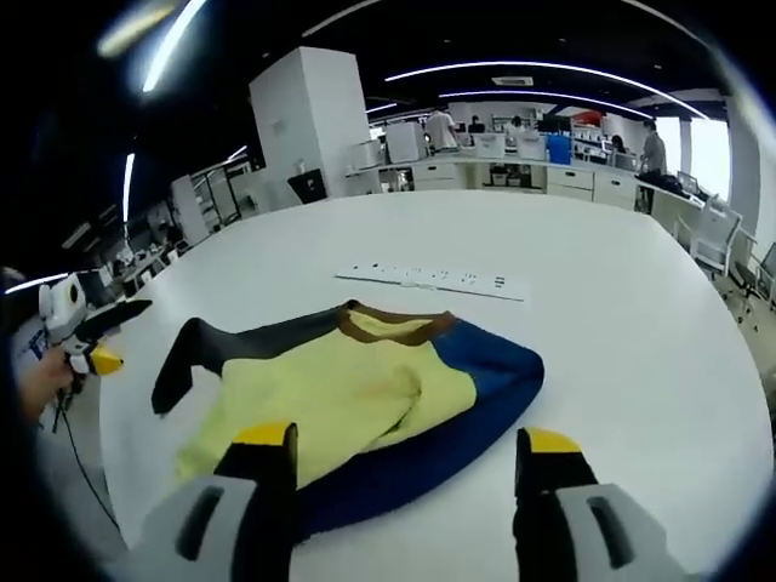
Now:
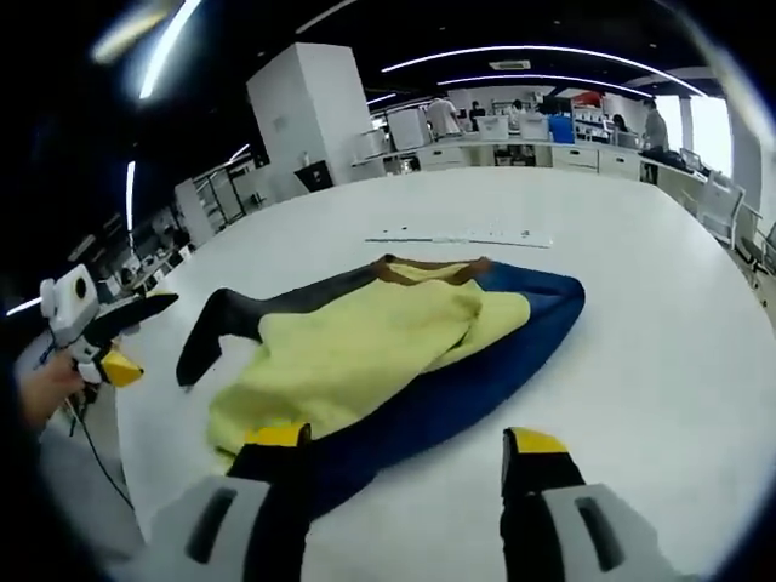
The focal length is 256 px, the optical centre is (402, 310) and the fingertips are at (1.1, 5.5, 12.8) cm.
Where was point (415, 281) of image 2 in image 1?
[372, 338]
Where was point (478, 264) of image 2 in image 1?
[440, 320]
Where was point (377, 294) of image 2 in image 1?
[334, 347]
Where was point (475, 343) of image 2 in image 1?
[414, 427]
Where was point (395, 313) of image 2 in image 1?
[345, 376]
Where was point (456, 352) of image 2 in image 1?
[393, 435]
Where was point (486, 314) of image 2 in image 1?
[428, 394]
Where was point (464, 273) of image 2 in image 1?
[423, 332]
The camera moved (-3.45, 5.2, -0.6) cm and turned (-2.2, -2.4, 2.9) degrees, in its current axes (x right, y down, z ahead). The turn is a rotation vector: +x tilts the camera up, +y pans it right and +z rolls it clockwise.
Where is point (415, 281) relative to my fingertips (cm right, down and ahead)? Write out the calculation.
Same point in image 1: (372, 338)
Lens distortion: small
Without the rotation = (372, 338) rotated by (2.2, 2.4, -2.9) degrees = (384, 329)
Disparity in y = 329 - 281 = 48 px
Pixels from centre = 329 - 310 = 19 px
Depth = (focal length · move down - pixels from centre · move ahead) / disparity = (256 · 5.2 - 19 · (-0.6)) / 48 = (1331.2 - (-11.4)) / 48 = 1342.6 / 48 = 28.0 cm
Right of the camera = (x - centre x) · depth / focal length = (415 - 402) · 28.0 / 256 = 1.4 cm
Down from the camera = (y - centre y) · depth / focal length = (281 - 310) · 28.0 / 256 = -3.2 cm
From the fingertips = (right, down, depth) - fingertips = (1.4, -3.2, 28.0) - (1.1, 5.5, 12.8) = (0.3, -8.7, 15.2) cm
Would the fingertips close on that exact spot? no
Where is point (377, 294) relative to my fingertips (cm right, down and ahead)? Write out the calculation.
Same point in image 1: (334, 347)
Lens distortion: small
Without the rotation = (334, 347) rotated by (2.2, 2.4, -2.9) degrees = (347, 340)
Disparity in y = 340 - 294 = 46 px
Pixels from centre = 340 - 310 = 30 px
Depth = (focal length · move down - pixels from centre · move ahead) / disparity = (256 · 5.2 - 30 · (-0.6)) / 46 = (1331.2 - (-18)) / 46 = 1349.2 / 46 = 29.3 cm
Right of the camera = (x - centre x) · depth / focal length = (377 - 402) · 29.3 / 256 = -2.9 cm
Down from the camera = (y - centre y) · depth / focal length = (294 - 310) · 29.3 / 256 = -1.8 cm
From the fingertips = (right, down, depth) - fingertips = (-2.9, -1.8, 29.3) - (1.1, 5.5, 12.8) = (-4.0, -7.3, 16.5) cm
Would the fingertips close on that exact spot? no
